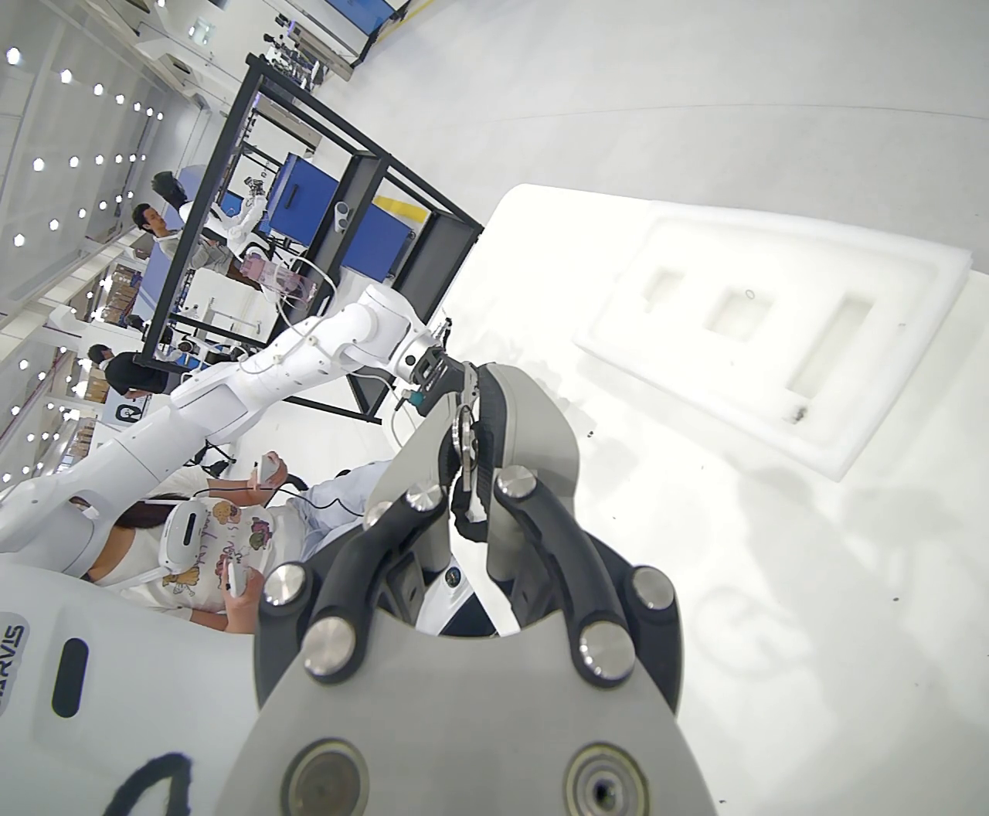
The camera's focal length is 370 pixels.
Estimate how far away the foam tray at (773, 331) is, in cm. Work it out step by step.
Real size ≈ 20.3 cm
Opposite edges: (715, 416), (816, 221)
Size in the image = √((816 - 715)² + (416 - 221)²) = 220 px
Depth = focal length · real size / size in the image = 370 · 20.3 / 220 = 34.1 cm
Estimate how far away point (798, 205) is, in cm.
89.3
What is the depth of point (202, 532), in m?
0.815
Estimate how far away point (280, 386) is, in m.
0.519
